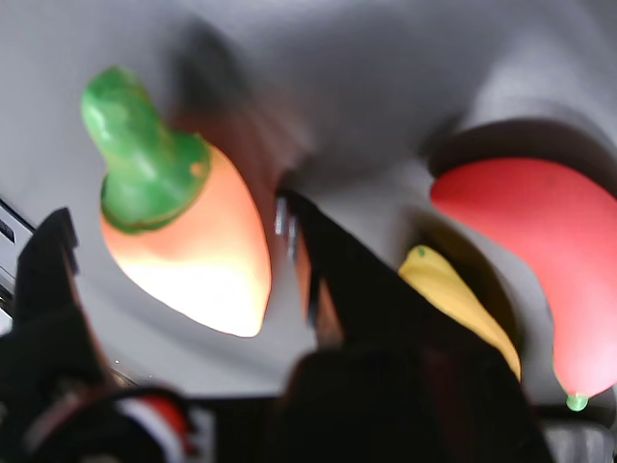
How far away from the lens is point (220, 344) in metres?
0.24

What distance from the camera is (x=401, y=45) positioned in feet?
0.29

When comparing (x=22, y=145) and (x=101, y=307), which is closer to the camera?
(x=22, y=145)

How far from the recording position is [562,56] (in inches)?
2.93

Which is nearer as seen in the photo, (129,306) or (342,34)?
(342,34)

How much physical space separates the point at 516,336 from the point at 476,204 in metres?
0.09

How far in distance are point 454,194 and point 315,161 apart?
0.04 metres

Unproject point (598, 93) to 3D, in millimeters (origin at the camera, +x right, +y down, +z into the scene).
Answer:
(76, -36, 76)

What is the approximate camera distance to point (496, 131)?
0.317ft

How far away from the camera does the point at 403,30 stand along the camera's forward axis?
0.283ft

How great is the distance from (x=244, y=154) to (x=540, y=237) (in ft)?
0.30

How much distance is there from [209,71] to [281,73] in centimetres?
2.2

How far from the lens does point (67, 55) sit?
11.7 cm

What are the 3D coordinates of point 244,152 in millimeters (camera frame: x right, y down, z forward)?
(-17, -26, 129)

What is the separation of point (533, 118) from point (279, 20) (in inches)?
2.75

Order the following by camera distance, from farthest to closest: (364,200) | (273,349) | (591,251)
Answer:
(273,349)
(364,200)
(591,251)

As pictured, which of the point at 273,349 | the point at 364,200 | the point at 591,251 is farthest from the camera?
the point at 273,349

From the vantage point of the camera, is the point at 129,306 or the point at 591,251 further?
the point at 129,306

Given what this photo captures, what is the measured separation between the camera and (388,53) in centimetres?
9.2

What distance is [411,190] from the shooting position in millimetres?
120

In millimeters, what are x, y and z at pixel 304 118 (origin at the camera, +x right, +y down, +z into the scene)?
(2, -33, 114)

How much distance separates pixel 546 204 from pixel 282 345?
15.9 centimetres

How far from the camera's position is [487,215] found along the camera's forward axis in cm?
9.5
